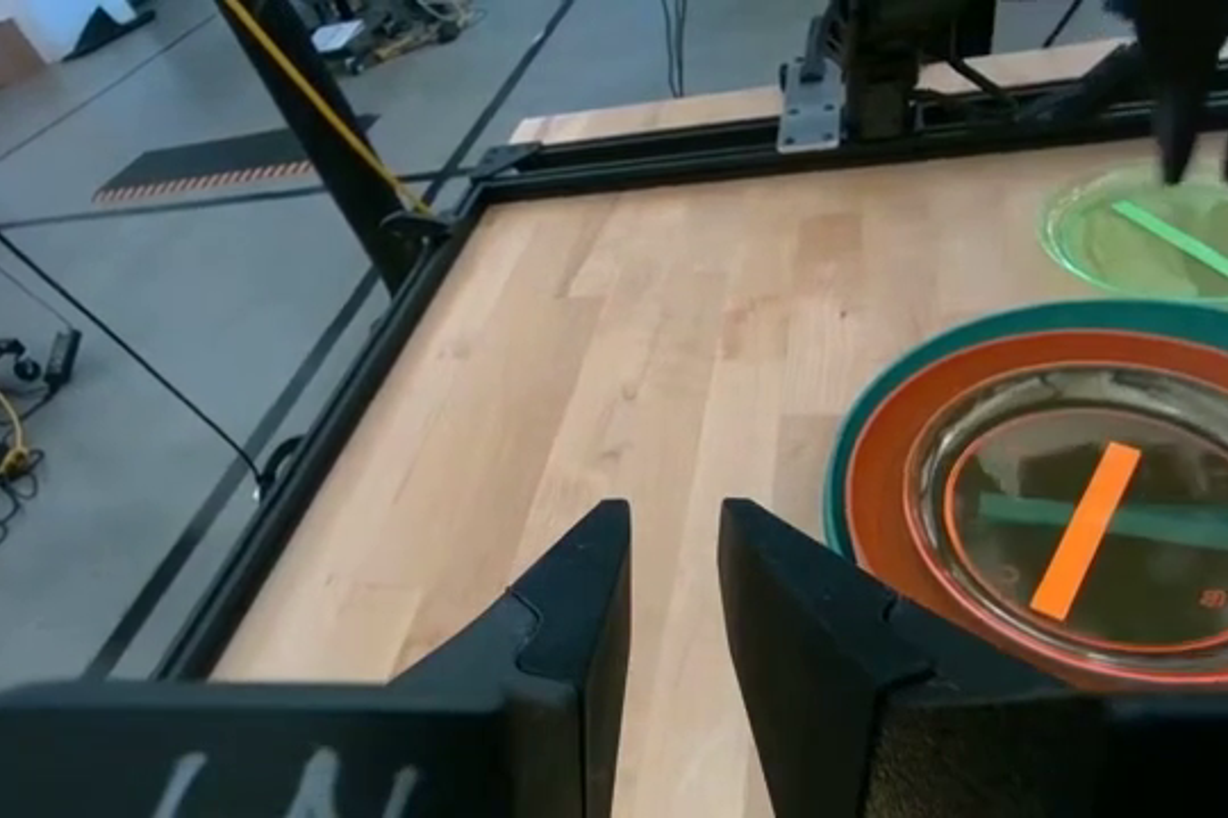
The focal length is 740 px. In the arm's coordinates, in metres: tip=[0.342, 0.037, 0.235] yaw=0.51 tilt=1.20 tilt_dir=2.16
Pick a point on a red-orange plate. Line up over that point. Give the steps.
Red-orange plate: at (897, 487)
Going straight down, the gripper lands: below the image
Offset right in the image ≈ 0.085 m
Offset up in the image ≈ 0.164 m
Image right, in the arm's axes = (cos(yaw), sin(yaw)) = (cos(0.51), sin(0.51)) = (0.873, 0.488)
Image up, in the arm's axes = (-sin(yaw), cos(yaw)) = (-0.488, 0.873)
Move = offset right × image right + offset up × image up = 0.085 × (0.873, 0.488) + 0.164 × (-0.488, 0.873) = (-0.006, 0.185) m
Goal = tip + move = (0.342, 0.037) + (-0.006, 0.185) = (0.336, 0.222) m
Distance to move = √((-0.006)² + 0.185²) = 0.185 m
Lined up before moving (within 0.02 m)? 0.185 ≥ 0.02, so no
